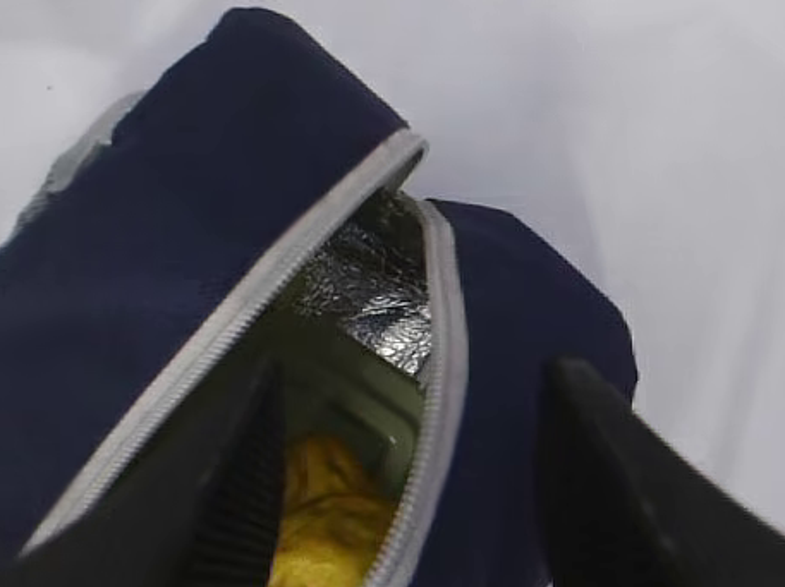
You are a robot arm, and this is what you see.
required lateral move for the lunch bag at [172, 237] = left
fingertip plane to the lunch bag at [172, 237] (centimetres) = 6.6
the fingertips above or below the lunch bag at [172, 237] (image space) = below
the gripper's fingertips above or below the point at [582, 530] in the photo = above
